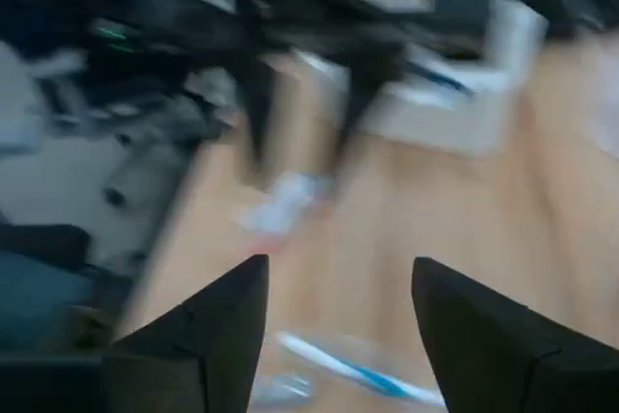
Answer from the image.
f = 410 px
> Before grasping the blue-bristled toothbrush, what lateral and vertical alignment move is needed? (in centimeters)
Adjust 4.0cm right and 14.3cm down.
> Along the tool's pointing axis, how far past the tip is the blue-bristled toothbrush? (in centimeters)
10.3cm along the approach axis.
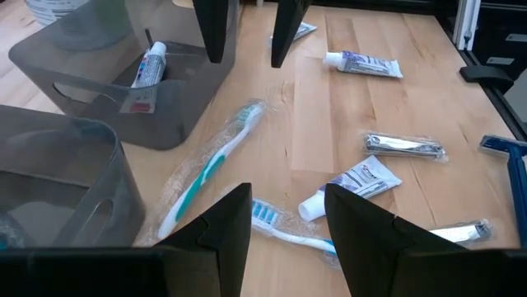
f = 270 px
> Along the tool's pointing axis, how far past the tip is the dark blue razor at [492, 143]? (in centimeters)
15.6cm along the approach axis.
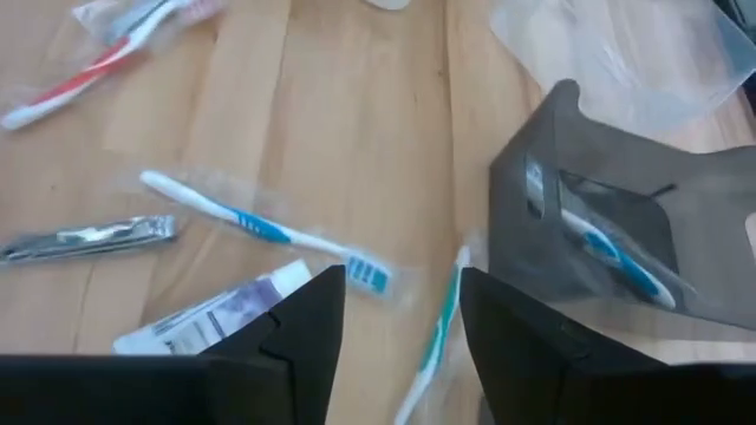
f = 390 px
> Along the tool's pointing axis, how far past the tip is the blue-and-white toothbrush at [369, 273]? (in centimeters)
10.8cm along the approach axis.
